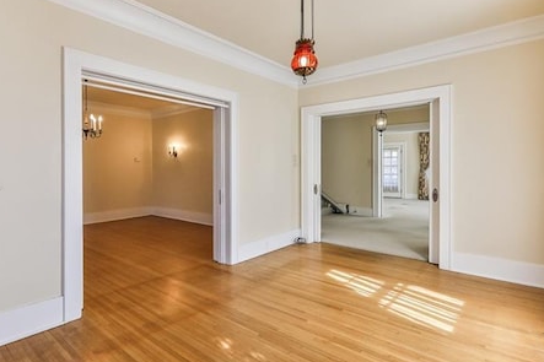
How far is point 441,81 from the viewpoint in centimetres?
398

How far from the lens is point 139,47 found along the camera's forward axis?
9.26 ft

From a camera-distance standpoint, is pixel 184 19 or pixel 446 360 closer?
pixel 446 360

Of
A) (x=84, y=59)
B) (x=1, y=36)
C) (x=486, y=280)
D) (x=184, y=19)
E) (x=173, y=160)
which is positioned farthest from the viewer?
(x=173, y=160)

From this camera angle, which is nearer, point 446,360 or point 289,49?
point 446,360

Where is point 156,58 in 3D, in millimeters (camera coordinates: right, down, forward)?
(-1186, -1251, 2990)

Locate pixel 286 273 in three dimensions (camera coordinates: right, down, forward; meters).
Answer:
(0.14, 1.06, 3.80)

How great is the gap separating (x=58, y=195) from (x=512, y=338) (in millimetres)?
3580

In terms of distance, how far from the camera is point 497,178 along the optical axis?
3.76 m

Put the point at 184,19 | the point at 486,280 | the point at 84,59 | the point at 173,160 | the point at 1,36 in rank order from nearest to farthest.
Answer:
the point at 1,36 < the point at 84,59 < the point at 184,19 < the point at 486,280 < the point at 173,160

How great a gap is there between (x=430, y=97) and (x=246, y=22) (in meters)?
2.48

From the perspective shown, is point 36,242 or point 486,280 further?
point 486,280

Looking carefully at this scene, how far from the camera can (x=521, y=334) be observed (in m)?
2.64

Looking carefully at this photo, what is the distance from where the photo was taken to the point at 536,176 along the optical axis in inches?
141

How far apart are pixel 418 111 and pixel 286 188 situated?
16.7ft

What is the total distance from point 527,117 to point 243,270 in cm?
351

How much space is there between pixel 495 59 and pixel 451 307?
2704mm

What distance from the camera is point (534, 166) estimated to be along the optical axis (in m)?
3.56

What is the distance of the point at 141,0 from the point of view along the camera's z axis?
8.45ft

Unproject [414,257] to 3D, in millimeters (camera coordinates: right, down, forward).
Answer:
(1908, 1020, 4620)

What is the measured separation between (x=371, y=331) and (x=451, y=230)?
82.9 inches

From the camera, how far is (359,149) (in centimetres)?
834

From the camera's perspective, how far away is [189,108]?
7024 millimetres
